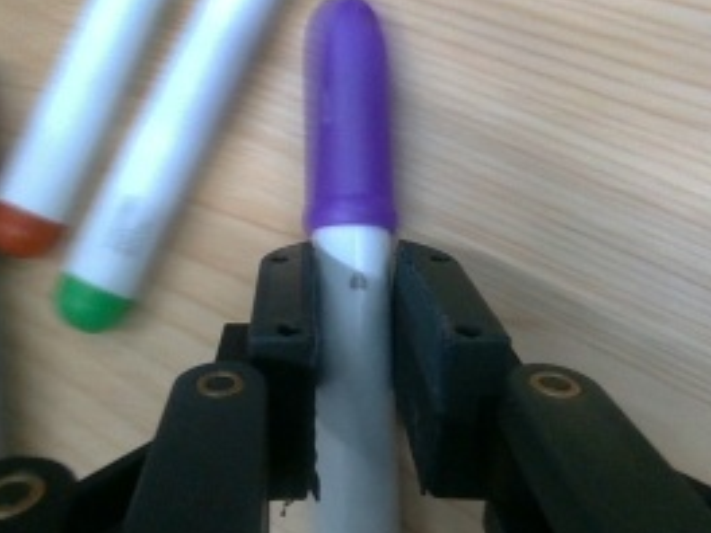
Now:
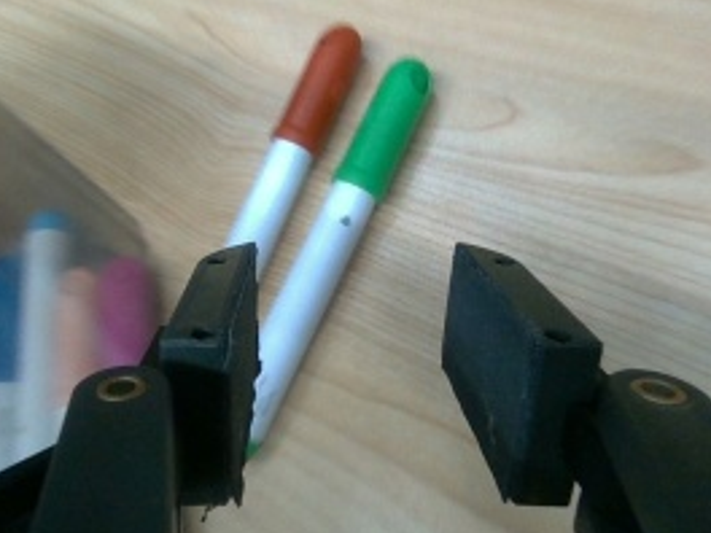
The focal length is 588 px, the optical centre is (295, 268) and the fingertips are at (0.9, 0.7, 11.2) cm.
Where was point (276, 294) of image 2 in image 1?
[149, 97]
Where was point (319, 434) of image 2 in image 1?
[215, 288]
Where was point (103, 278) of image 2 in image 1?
out of view
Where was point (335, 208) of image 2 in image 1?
out of view
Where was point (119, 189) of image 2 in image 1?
out of view
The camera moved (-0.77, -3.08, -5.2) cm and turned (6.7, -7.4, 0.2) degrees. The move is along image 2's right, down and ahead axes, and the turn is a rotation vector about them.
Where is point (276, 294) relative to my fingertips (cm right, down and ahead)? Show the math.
Match in image 1: (149, 97)
Lens distortion: small
Without the rotation = (149, 97) rotated by (-6.7, 7.4, -0.2) degrees = (230, 173)
Shift in y = 173 − 294 = -121 px
Pixels from centre = 173 − 268 = -95 px
Depth = (focal length × move down − pixels from centre × move ahead) ÷ shift = (588 × (-3.08) − (-95) × (-5.2)) ÷ (-121) = (-1811.04 − 494) ÷ (-121) = -2305.04 ÷ (-121) = 19.0 cm
Right of the camera = (x − centre x) × depth ÷ focal length = (276 − 295) × 19.0 ÷ 588 = -0.6 cm
Down from the camera = (y − centre y) × depth ÷ focal length = (294 − 268) × 19.0 ÷ 588 = 0.8 cm
Offset = (right, down, depth) − fingertips = (-0.6, 0.8, 19.0) − (0.9, 0.7, 11.2) = (-1.5, 0.1, 7.8) cm
If I closed now, would that point be between the fingertips? no
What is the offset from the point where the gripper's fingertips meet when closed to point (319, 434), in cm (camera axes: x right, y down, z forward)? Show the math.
Match in image 1: (215, 288)
Lens distortion: small
Without the rotation = (215, 288) rotated by (-6.7, 7.4, -0.2) degrees = (291, 357)
Shift in y = 357 − 434 = -77 px
Pixels from centre = 357 − 268 = 89 px
Depth = (focal length × move down − pixels from centre × move ahead) ÷ shift = (588 × (-3.08) − 89 × (-5.2)) ÷ (-77) = (-1811.04 − (-462.8)) ÷ (-77) = -1348.24 ÷ (-77) = 17.5 cm
Right of the camera = (x − centre x) × depth ÷ focal length = (319 − 295) × 17.5 ÷ 588 = 0.7 cm
Down from the camera = (y − centre y) × depth ÷ focal length = (434 − 268) × 17.5 ÷ 588 = 4.9 cm
Offset = (right, down, depth) − fingertips = (0.7, 4.9, 17.5) − (0.9, 0.7, 11.2) = (-0.2, 4.2, 6.3) cm
If I closed now, would that point be between the fingertips? no
